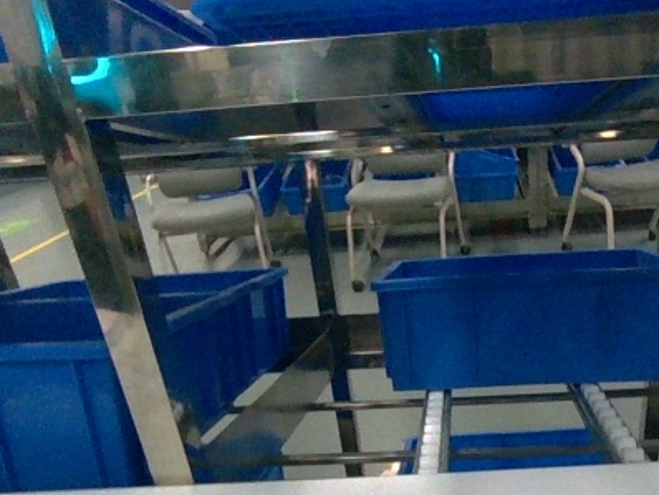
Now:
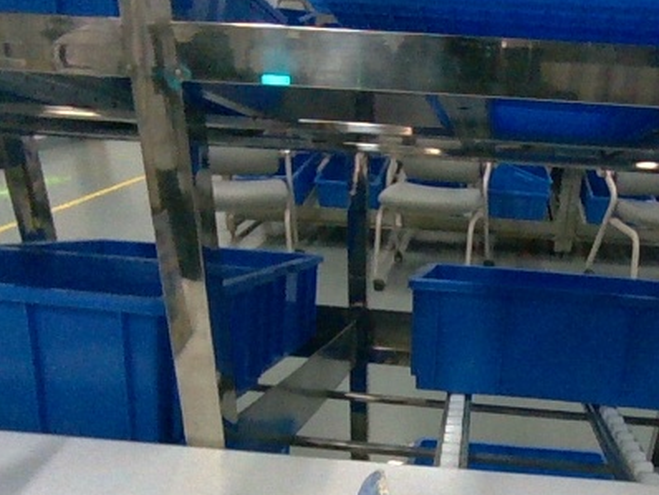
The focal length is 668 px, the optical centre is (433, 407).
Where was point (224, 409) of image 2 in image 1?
[189, 443]
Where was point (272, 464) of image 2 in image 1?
[242, 494]
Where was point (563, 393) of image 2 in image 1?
[543, 376]
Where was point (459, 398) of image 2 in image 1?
[438, 395]
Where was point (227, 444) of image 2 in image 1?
[195, 478]
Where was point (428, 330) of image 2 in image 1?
[396, 331]
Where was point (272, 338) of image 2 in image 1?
[243, 358]
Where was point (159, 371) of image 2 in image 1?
[120, 413]
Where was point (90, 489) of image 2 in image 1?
out of view
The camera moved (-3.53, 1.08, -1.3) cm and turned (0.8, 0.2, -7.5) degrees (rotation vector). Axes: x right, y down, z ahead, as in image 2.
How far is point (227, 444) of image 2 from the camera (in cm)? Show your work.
In image 1: (195, 478)
Lens distortion: small
Without the rotation = (195, 478) rotated by (-0.8, -0.2, 7.5) degrees = (184, 456)
Shift in x = 184 - 227 = -43 px
Pixels from centre = 184 - 433 = -249 px
Depth = (focal length * move right - pixels from centre * move ahead) / shift = (668 * (-3.53) - (-249) * (-1.3)) / (-43) = (-2358.04 - 323.7) / (-43) = -2681.74 / (-43) = 62.4 cm
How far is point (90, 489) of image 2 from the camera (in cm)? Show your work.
In image 1: out of view, so can't triangulate
Depth by eye ~ 55.8 cm
